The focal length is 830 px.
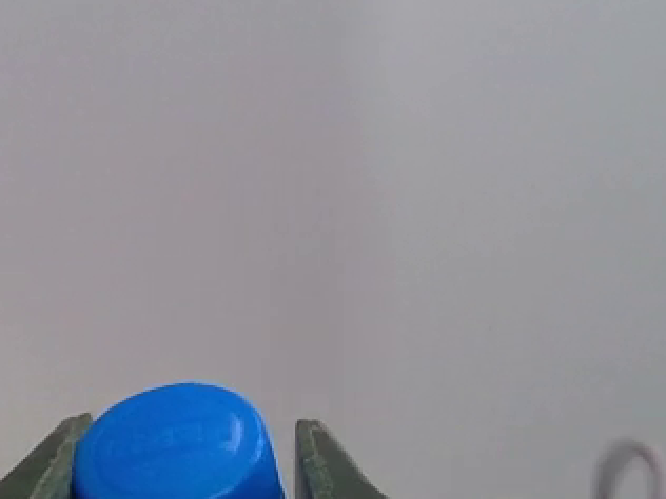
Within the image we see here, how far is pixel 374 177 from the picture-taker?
70.5cm

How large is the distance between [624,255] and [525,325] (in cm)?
9.2

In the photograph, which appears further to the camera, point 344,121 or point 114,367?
point 114,367

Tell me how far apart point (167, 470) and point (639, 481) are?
2.166 feet

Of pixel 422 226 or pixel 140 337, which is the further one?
pixel 140 337

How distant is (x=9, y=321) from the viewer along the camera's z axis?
785 millimetres

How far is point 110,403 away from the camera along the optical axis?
2.542 ft

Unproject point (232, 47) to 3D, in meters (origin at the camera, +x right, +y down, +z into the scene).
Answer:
(-0.086, -0.170, 0.715)

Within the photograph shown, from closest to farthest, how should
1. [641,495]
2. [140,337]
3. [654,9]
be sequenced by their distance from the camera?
[654,9] → [641,495] → [140,337]

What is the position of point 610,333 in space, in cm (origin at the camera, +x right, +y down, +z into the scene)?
(21.9, 6.9, 68.5)

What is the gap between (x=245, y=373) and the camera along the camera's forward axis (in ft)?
2.449

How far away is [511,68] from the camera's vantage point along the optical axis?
0.675m

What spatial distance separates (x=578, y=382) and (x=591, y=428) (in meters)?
0.041

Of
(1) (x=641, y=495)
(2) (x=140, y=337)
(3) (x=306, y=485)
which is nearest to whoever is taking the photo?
(3) (x=306, y=485)

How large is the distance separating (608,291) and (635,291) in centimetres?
2.0

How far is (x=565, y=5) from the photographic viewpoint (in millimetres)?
661

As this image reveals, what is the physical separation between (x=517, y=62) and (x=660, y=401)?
292mm

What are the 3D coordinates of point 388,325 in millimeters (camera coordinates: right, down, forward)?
(46, 66, 718)

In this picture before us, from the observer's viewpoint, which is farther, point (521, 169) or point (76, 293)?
point (76, 293)

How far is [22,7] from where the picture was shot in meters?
0.746

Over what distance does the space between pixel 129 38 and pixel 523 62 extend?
332mm

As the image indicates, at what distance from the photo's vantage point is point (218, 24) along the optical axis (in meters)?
0.714

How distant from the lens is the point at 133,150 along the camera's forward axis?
0.742m
